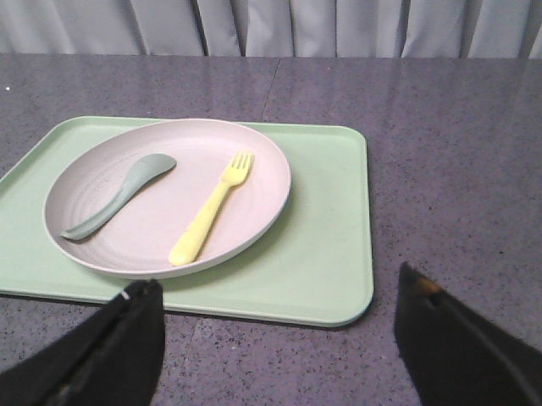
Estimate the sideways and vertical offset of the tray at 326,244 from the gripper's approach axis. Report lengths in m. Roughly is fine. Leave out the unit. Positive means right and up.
[0.05, -0.10]
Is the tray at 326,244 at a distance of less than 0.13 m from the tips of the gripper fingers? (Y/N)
N
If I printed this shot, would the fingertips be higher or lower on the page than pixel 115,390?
higher
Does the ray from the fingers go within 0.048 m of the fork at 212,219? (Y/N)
N
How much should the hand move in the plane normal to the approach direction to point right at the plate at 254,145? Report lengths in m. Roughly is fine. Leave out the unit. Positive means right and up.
[-0.02, -0.04]
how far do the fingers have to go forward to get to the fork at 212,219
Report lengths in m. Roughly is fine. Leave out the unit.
0.25
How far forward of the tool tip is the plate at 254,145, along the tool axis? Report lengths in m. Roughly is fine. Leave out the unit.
0.34
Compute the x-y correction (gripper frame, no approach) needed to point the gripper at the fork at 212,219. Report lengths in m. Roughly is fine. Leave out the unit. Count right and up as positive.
[-0.06, -0.08]
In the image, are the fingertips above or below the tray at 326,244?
below
